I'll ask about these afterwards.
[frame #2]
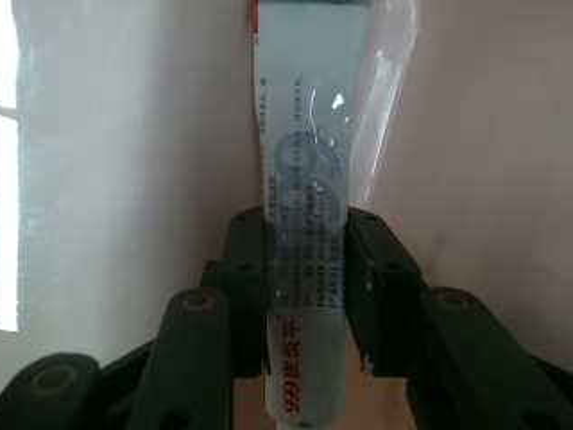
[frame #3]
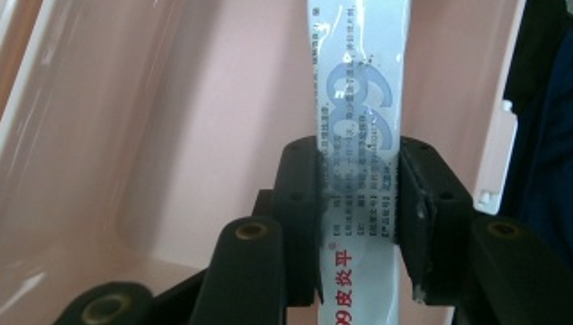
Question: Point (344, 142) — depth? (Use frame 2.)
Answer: 9.1 centimetres

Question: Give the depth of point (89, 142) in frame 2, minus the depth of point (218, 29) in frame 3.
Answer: -14.8 centimetres

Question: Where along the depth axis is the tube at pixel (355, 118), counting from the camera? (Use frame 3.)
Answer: 9.2 centimetres

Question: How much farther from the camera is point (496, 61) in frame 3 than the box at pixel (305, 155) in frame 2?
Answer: 5.4 centimetres

